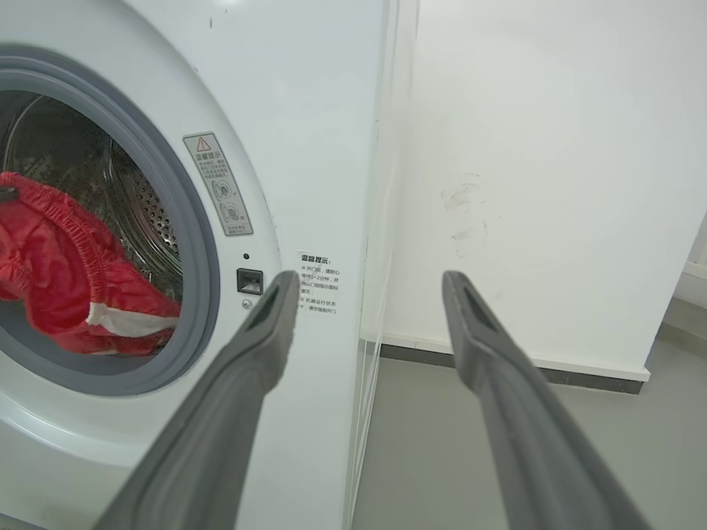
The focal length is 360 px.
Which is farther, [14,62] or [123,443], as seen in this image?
[123,443]

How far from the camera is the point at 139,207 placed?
0.79 metres

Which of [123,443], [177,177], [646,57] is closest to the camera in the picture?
[177,177]

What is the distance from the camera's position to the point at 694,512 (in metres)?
0.61

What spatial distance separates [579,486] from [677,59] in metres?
0.95

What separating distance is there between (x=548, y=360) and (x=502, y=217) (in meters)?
0.40

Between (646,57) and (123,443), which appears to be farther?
(646,57)

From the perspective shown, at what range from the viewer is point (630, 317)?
2.776ft

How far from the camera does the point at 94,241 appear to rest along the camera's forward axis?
326 millimetres

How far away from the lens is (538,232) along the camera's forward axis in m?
0.82

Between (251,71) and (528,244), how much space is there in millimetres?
774

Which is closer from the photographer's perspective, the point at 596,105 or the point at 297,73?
the point at 297,73

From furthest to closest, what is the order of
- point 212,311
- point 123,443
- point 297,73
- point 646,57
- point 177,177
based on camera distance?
point 646,57
point 123,443
point 212,311
point 177,177
point 297,73

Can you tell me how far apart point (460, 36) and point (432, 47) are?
0.06 metres

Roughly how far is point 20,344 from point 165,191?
0.961 feet

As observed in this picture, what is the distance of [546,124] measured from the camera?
74.5cm

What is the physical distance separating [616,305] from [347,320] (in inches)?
33.25

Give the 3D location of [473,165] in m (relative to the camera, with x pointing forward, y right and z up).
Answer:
(0.804, 0.271, 0.224)

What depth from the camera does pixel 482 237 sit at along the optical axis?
856mm

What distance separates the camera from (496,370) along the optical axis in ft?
0.25

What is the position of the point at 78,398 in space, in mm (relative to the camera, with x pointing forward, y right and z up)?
(418, -318, -154)

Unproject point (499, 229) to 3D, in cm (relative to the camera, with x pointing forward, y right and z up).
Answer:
(84.0, 34.4, 8.5)

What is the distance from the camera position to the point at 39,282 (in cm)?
30.0
